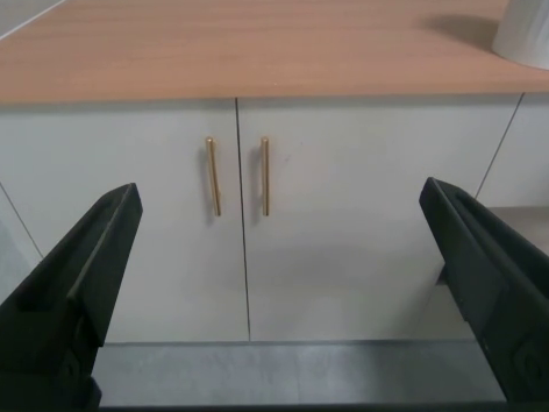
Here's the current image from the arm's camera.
How far is the surface at x=322, y=194 from me, looking through this camera (mm)? Number only.
Answer: 646
Estimate the camera's range to the surface at x=301, y=247. Answer in mm. Number only.
Answer: 731
Can you estimate how far the surface at x=301, y=247 is from the surface at x=501, y=61 (mm)? Number only.
Answer: 436
